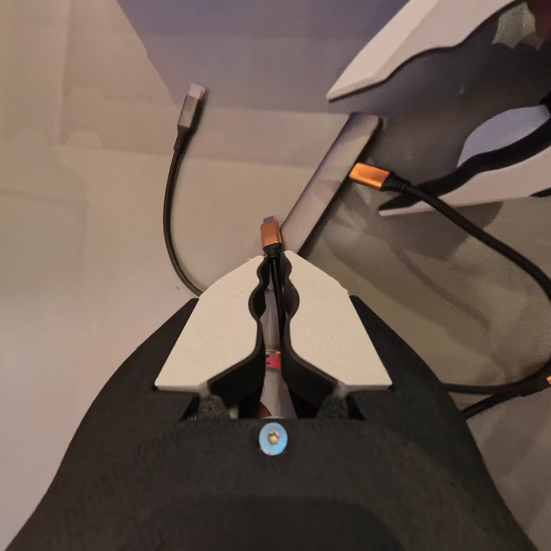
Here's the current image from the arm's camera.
which nearer the spot at pixel x=32, y=102 or the spot at pixel x=64, y=462 ... spot at pixel x=64, y=462
which nearer the spot at pixel x=508, y=460 or the spot at pixel x=346, y=322 ... spot at pixel x=346, y=322
which nearer the spot at pixel x=393, y=133 or the spot at pixel x=310, y=292 ... spot at pixel x=310, y=292
